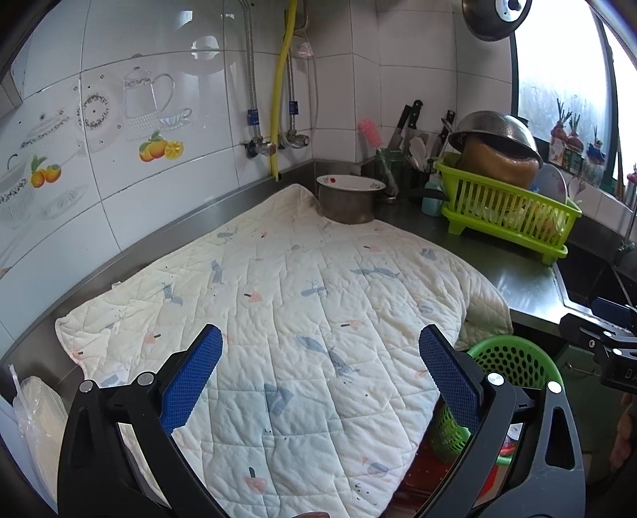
depth at the spot at (221, 255) (cm) = 53.0
camera depth of the spot at (270, 363) (cm) = 30.9
depth to the spot at (429, 416) (cm) = 23.6
the spot at (432, 403) depth (cm) = 24.9
the spot at (338, 431) camera depth (cm) = 22.8
spatial distance the spot at (270, 363) to the spot at (338, 431) (cm) = 13.1
camera depth of the spot at (249, 220) (cm) = 59.6
